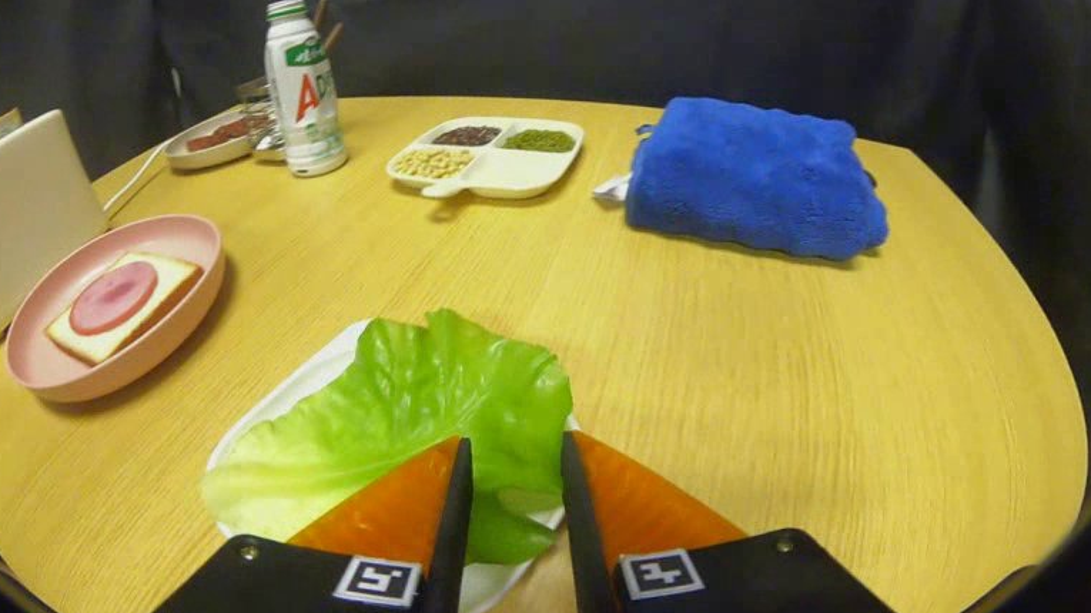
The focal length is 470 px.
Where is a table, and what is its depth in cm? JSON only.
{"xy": [760, 378], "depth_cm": 19.9}
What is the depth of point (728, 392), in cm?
19.5
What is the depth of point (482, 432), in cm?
14.6
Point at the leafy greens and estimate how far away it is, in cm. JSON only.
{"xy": [411, 408], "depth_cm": 15.5}
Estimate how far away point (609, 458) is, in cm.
11.9
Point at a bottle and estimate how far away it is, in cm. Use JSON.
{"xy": [304, 87], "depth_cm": 39.4}
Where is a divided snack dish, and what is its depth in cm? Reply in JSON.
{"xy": [509, 173], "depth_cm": 40.1}
